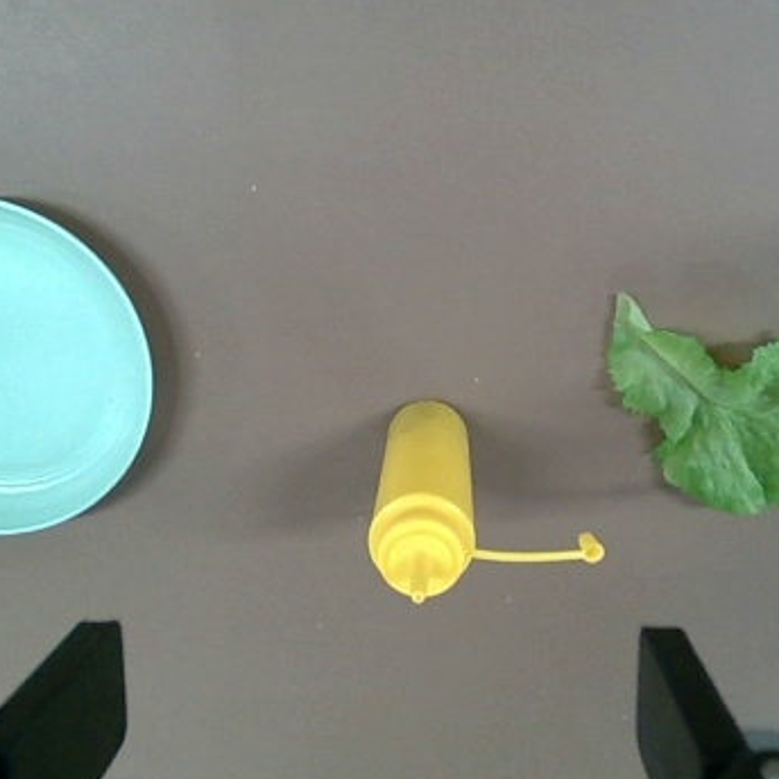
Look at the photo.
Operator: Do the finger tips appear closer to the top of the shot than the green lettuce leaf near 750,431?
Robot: No
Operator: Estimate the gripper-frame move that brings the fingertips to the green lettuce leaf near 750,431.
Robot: Right: 19.3 cm, down: 4.2 cm and forward: 34.8 cm
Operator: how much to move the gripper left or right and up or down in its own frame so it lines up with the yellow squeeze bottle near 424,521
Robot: Right: 0.3 cm and down: 4.9 cm
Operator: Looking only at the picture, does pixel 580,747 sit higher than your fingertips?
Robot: No
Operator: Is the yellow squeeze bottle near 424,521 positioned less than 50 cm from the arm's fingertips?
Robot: Yes
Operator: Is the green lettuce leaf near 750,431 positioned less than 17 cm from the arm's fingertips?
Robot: No
